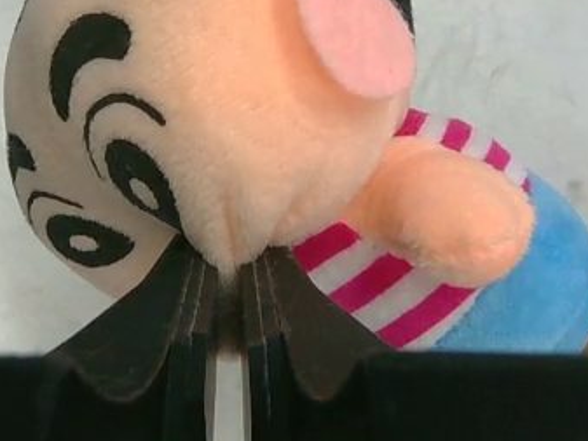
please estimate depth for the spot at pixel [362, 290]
139 mm
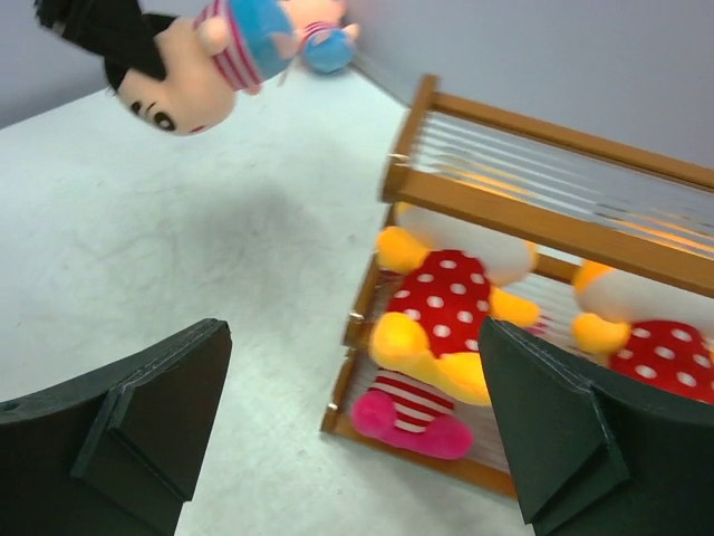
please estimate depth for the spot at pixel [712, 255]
257 mm
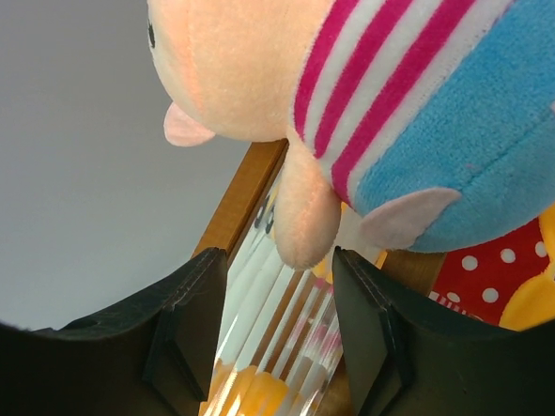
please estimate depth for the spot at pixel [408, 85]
92 mm
